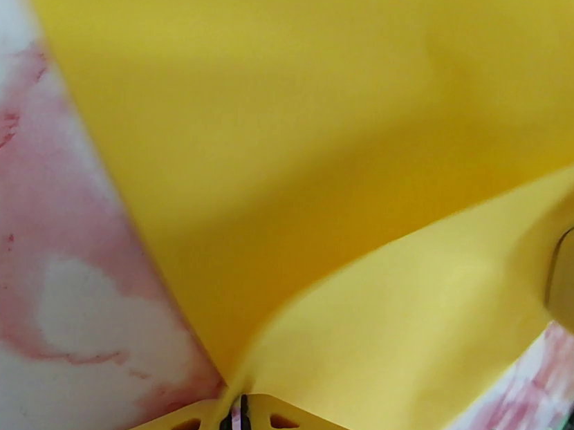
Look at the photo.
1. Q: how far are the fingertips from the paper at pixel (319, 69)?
The fingertips are 7.0 cm from the paper at pixel (319, 69).
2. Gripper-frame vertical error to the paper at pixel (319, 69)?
The up/down offset of the paper at pixel (319, 69) from the tool axis, in the tool frame, is 6.4 cm up.
